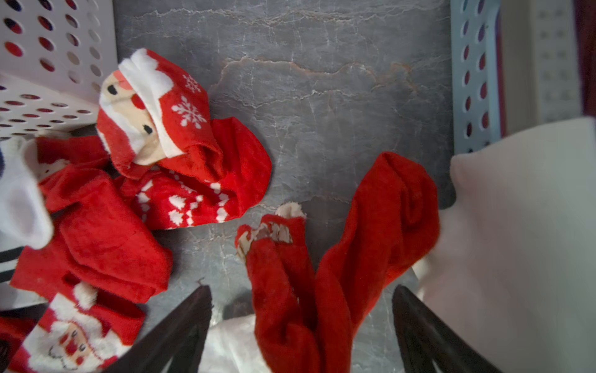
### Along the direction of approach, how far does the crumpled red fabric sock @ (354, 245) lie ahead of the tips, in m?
0.027

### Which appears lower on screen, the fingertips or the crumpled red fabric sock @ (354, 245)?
the fingertips

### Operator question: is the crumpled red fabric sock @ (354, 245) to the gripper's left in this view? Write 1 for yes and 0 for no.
0

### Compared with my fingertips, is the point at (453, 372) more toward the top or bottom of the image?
bottom

